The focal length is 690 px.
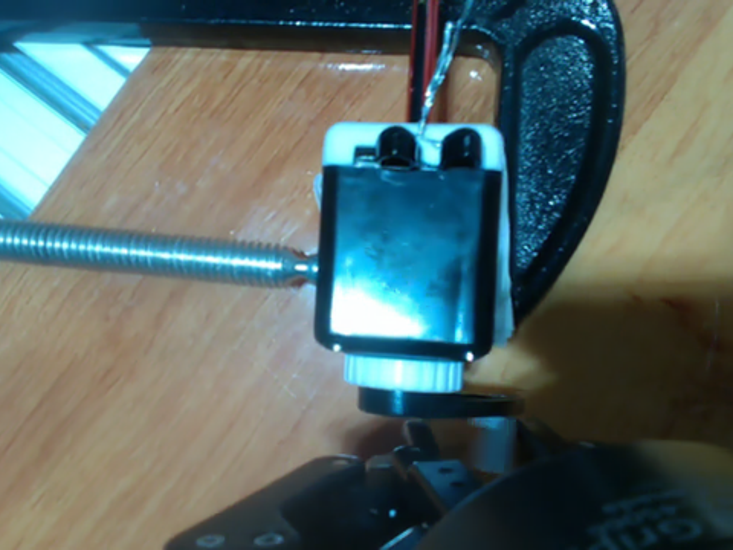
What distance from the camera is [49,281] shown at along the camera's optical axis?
260mm

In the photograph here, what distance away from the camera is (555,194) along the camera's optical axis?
0.228 meters

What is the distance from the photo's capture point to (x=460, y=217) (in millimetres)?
163

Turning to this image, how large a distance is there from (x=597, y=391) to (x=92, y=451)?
0.185 m

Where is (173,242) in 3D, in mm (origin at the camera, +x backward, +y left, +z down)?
(-235, 66, -11)

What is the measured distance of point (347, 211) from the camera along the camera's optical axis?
166 millimetres

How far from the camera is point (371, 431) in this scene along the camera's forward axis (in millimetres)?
248

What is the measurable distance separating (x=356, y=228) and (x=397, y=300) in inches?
0.78

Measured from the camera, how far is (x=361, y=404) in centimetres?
18.2

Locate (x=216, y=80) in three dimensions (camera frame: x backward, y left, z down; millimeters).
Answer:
(-258, 56, -73)

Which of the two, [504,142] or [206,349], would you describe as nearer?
[504,142]

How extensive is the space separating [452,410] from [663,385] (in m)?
0.106

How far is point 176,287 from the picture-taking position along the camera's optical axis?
256 mm

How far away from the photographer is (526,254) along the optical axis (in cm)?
22.7

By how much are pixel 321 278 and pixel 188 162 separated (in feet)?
0.372

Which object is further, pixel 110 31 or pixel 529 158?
pixel 110 31

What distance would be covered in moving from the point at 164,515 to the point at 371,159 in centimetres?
16.3

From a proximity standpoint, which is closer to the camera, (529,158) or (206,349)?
(529,158)

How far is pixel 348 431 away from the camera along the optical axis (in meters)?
0.249

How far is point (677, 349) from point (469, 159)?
0.128m

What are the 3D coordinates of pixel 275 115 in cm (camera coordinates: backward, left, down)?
(-25.6, 3.4, -5.9)
